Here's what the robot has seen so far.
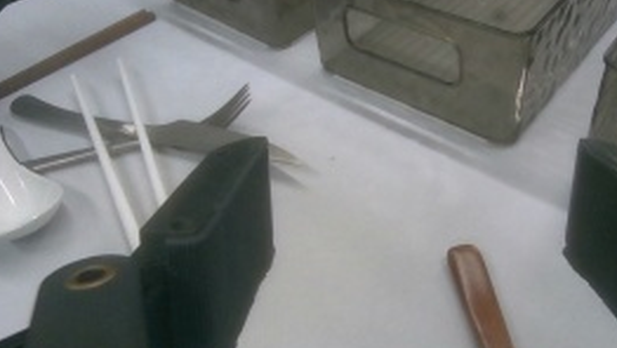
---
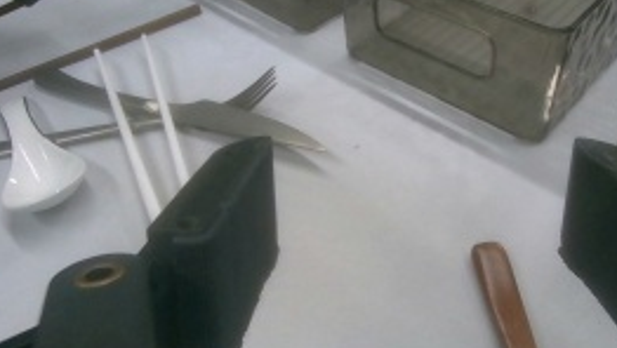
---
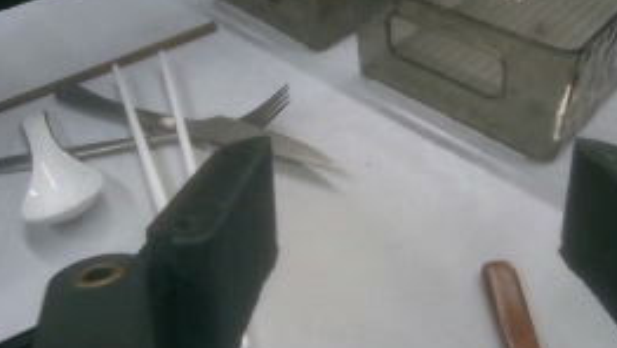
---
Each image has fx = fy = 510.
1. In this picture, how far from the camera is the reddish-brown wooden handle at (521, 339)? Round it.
The reddish-brown wooden handle at (521, 339) sits about 8 in away.
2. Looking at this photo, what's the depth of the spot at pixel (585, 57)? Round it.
9 in.
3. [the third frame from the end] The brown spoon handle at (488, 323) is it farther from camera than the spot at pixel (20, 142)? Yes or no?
No.
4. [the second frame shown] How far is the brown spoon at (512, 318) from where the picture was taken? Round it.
Approximately 8 in.
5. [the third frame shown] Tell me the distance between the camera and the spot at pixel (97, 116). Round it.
It's roughly 14 in from the lens.
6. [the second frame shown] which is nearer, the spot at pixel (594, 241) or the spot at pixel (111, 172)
I'd say the spot at pixel (594, 241).
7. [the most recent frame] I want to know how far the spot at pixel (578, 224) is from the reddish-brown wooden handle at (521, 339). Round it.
Looks like 5 in.
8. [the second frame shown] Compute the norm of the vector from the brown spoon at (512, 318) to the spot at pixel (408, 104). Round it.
They're about 6 in apart.
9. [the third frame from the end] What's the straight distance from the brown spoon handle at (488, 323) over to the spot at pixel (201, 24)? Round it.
13 in or so.
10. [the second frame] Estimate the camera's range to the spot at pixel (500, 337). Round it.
Looks like 8 in.
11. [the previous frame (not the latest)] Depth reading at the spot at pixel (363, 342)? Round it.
About 9 in.
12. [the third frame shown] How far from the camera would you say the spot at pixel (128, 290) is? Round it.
3 in or so.
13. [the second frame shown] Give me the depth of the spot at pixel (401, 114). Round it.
I'd estimate 12 in.
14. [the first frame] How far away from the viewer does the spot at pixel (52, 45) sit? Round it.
That's 18 in.
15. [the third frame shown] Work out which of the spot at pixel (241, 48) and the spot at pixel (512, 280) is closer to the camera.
The spot at pixel (512, 280) is closer.
